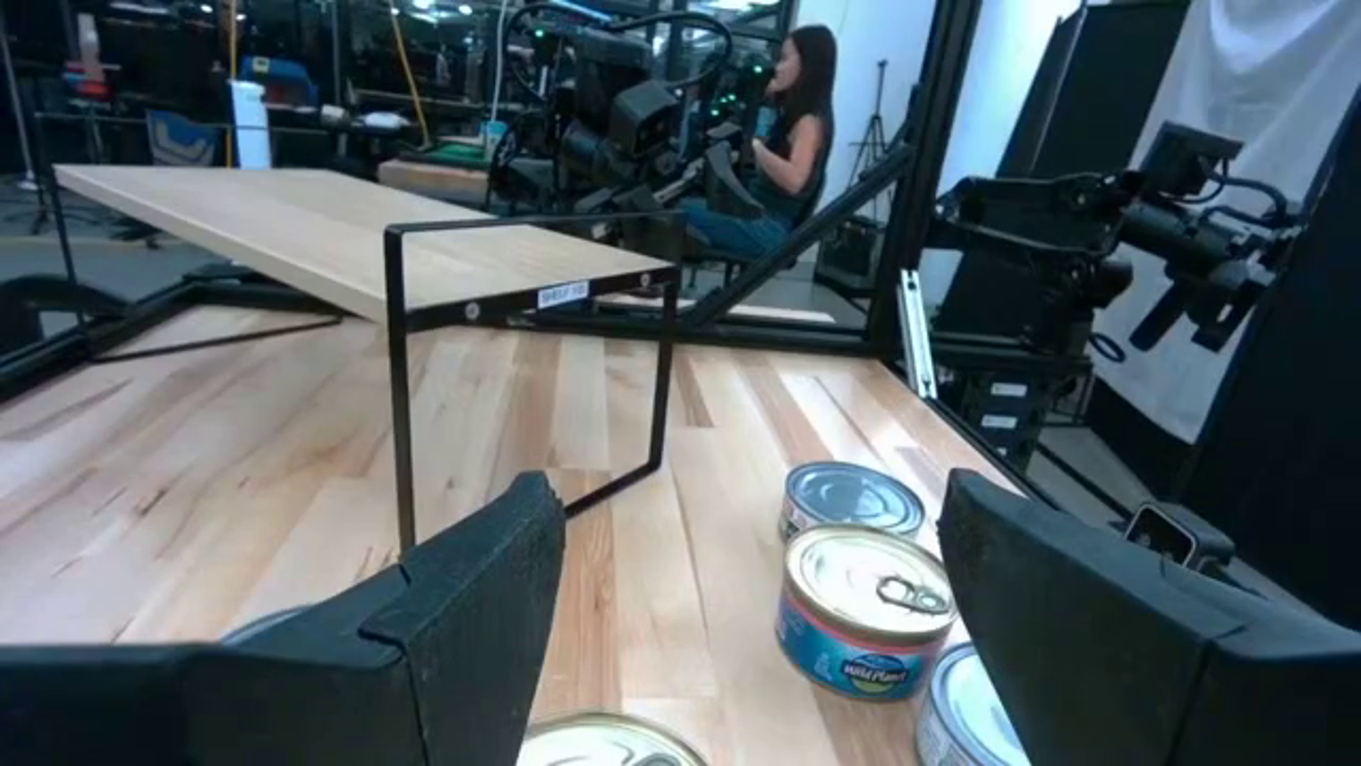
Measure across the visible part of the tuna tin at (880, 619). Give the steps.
Physical span: about 6.5 cm
Opposite edges: (786, 576), (939, 646)
Span in pixels = sqrt((939 - 786)^2 + (646 - 576)^2) = 168 px
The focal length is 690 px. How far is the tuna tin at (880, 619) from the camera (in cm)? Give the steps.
Distance = focal length * physical span / span in pixels = 690 * 6.5 / 168 = 26.7 cm
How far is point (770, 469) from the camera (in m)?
0.419
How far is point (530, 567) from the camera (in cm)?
8.7
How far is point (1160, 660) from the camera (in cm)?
6.3
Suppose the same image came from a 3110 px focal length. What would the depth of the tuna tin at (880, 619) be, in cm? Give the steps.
Distance = focal length * physical span / span in pixels = 3110 * 6.5 / 168 = 120.3 cm
